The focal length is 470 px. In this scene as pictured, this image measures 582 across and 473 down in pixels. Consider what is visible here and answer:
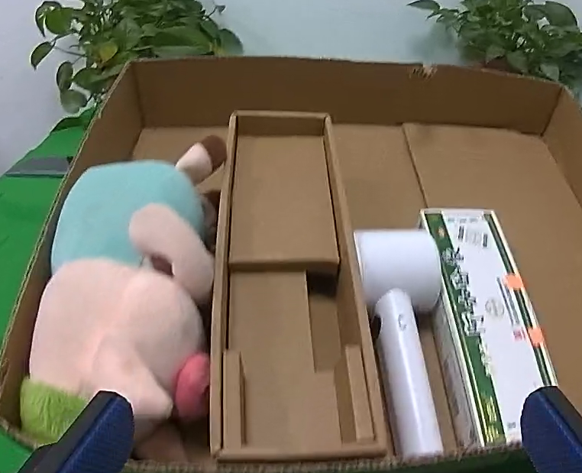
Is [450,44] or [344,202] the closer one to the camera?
[344,202]

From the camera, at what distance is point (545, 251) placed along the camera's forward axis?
37.3 centimetres

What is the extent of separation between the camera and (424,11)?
113.2 centimetres

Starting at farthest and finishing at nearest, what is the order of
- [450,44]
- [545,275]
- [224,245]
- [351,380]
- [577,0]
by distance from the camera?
[450,44], [577,0], [545,275], [224,245], [351,380]

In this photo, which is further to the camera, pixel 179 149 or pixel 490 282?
pixel 179 149

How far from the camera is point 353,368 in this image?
0.778 feet

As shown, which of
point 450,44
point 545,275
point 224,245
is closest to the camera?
point 224,245

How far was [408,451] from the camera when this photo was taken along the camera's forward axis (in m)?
0.230

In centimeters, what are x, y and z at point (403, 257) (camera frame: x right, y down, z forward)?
(7.4, 1.3, 30.2)

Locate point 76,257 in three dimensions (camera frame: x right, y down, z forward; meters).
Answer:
(-0.129, 0.011, 0.261)

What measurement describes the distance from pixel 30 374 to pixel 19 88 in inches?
51.64

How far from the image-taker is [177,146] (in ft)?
1.526

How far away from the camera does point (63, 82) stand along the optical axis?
999mm

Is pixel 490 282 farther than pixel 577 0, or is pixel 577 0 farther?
pixel 577 0

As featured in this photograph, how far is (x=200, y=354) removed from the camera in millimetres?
253

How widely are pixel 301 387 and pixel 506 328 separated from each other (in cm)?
14.2

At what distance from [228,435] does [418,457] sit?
0.092 metres

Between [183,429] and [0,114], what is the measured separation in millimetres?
1411

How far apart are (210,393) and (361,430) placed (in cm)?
7.8

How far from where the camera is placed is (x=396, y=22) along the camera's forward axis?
1149mm

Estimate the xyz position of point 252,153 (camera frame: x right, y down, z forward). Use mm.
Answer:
(-31, -66, 368)

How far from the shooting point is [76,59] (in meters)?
1.075

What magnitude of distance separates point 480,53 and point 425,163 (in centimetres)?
69.1
